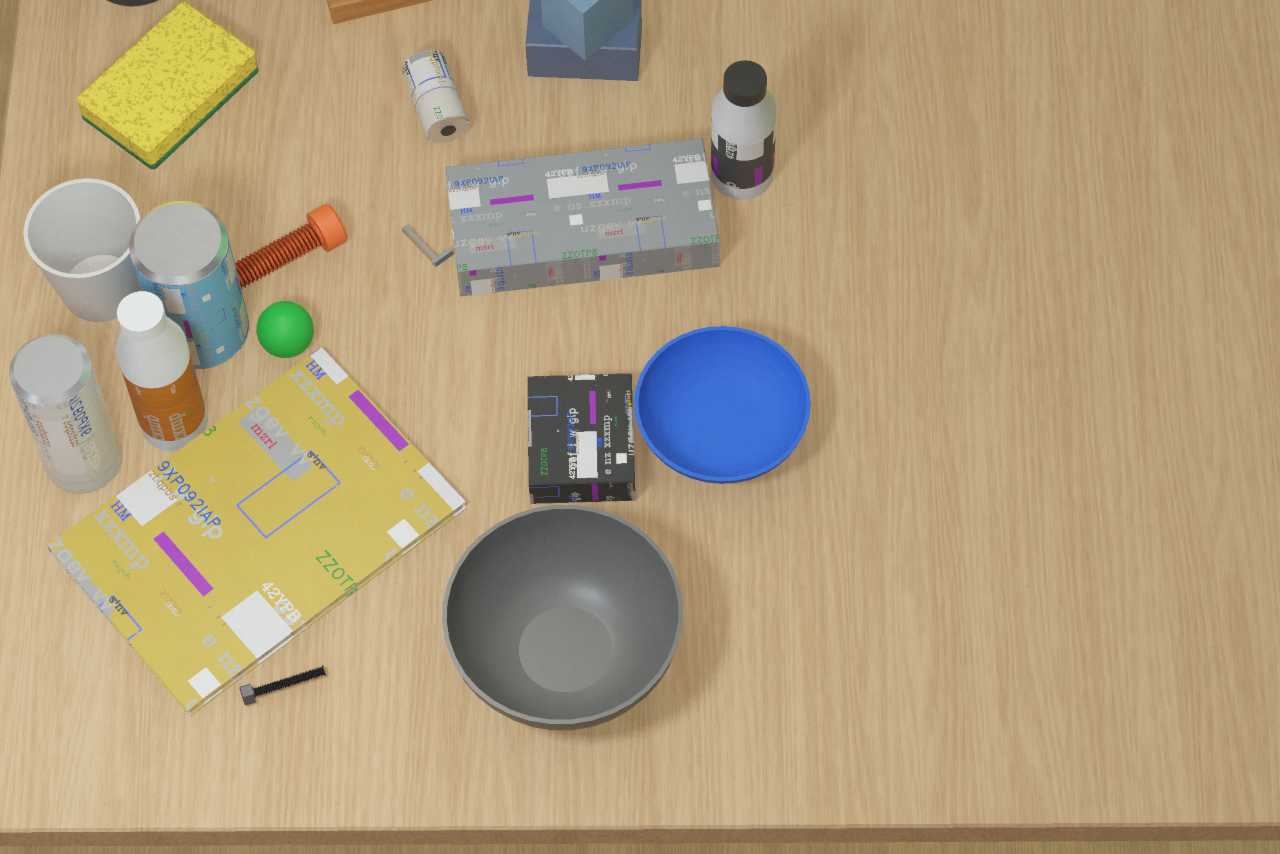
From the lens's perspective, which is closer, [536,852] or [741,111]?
[741,111]

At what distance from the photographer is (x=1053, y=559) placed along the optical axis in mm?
2064

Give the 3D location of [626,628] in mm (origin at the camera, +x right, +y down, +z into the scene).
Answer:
(-9, 134, 2037)

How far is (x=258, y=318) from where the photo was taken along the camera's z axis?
212.9 centimetres

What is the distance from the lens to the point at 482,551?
2.016 metres

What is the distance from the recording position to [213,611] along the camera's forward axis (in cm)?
204.3

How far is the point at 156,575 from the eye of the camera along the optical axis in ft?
6.745

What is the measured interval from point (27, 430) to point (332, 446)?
21.4cm

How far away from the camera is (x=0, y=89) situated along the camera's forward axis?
322.3 centimetres

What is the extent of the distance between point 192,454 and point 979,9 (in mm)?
671

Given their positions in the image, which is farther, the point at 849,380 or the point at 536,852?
the point at 536,852

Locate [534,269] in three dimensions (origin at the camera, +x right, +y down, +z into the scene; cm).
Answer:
(-7.4, -11.0, 214.6)

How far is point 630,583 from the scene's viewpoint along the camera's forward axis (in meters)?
2.036

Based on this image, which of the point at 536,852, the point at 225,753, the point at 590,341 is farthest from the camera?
the point at 536,852

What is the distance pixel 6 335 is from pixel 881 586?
2.092ft

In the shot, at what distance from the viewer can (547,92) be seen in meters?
2.248

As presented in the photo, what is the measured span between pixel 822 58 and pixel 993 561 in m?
0.423
